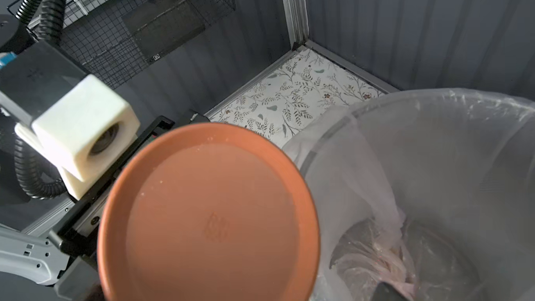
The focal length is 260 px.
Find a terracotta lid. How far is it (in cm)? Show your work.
Pixel: (209, 235)
Endpoints: (103, 215), (315, 277)
Span in pixels = √((315 − 103)² + (277 − 215)²) = 221 px
True span ≈ 7.5 cm
Distance from the camera = focal length × true span / span in pixels = 260 × 7.5 / 221 = 8.8 cm
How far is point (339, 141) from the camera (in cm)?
27.6
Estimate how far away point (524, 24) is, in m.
0.369
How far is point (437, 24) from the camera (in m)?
0.473
